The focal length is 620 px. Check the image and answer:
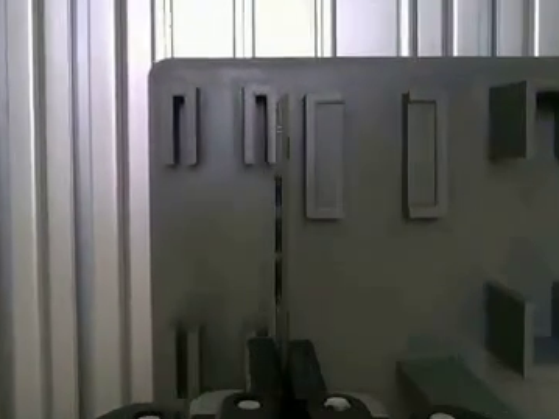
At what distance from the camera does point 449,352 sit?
0.30 metres

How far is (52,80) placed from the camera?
0.28 metres

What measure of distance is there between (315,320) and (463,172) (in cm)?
9.9

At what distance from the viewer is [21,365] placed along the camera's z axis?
29.5 cm

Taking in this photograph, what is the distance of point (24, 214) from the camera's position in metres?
0.29

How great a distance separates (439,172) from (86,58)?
0.17 m

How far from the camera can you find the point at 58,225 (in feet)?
0.95

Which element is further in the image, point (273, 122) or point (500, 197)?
point (500, 197)

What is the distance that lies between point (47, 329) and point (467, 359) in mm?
203

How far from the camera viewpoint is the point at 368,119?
290 millimetres

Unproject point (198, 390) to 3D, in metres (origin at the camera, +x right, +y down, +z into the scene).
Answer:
(-0.037, 0.082, 0.281)

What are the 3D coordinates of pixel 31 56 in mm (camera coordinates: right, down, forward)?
(-119, -73, 281)

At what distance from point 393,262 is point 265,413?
196mm

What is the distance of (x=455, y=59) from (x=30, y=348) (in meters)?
0.25

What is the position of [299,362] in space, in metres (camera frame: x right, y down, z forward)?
(0.004, 0.034, 0.139)

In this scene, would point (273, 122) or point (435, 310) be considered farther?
point (435, 310)

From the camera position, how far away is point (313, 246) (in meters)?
0.29

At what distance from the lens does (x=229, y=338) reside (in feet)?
0.96

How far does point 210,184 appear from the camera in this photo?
0.940 feet

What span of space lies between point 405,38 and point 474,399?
165 millimetres
